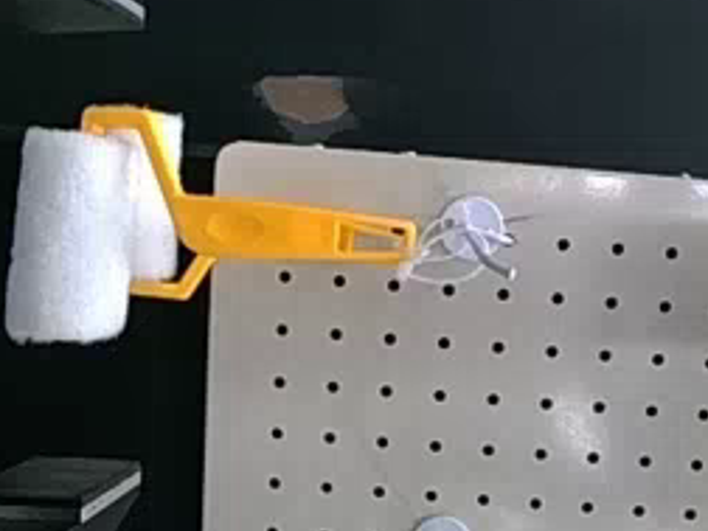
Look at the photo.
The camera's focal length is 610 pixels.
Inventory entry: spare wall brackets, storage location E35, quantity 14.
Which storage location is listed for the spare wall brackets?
The spare wall brackets are listed at storage location E35.
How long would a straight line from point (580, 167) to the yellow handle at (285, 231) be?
Around 0.175 metres.
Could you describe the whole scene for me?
A pale board with rows of small dark holes fills much of the view, and a yellow-handled roller with fluffy white parts hangs over its edge. A white tie links the handle to a hook on a round white mount. The background is mostly dark, with a brownish patch above the board and dark flat objects at the left.
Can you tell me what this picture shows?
A yellow tool with white fluffy rollers, like a paint roller, is tied to a hook on a pale board full of holes.
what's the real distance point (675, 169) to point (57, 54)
Around 0.349 metres.
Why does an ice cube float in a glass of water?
Ice floats because it is less dense than liquid water.
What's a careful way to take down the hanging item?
Hold it by its plastic grip and ease the white tie off the hook without squeezing the fluffy part.
